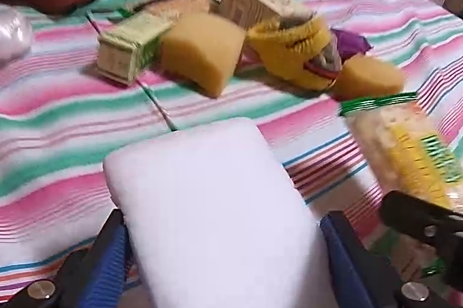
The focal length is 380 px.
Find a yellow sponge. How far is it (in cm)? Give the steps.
Pixel: (203, 46)
Endpoints: (168, 30), (235, 67)
Size in the image = sqrt((235 - 168)**2 + (67 - 30)**2) = 77 px
Physical size ~ 5.9 cm
Depth = focal length * physical size / size in the image = 380 * 5.9 / 77 = 29.1 cm
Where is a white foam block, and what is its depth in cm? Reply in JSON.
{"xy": [229, 250], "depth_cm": 10.2}
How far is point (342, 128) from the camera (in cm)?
28.8
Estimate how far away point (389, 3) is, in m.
0.614
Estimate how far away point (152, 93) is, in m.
0.265
